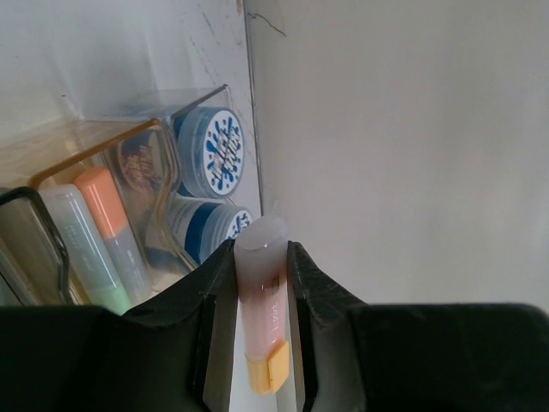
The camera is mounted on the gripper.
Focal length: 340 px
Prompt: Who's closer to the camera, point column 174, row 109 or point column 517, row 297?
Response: point column 174, row 109

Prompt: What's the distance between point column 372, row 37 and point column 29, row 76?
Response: 30.9 centimetres

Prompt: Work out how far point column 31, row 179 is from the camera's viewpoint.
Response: 13.0 centimetres

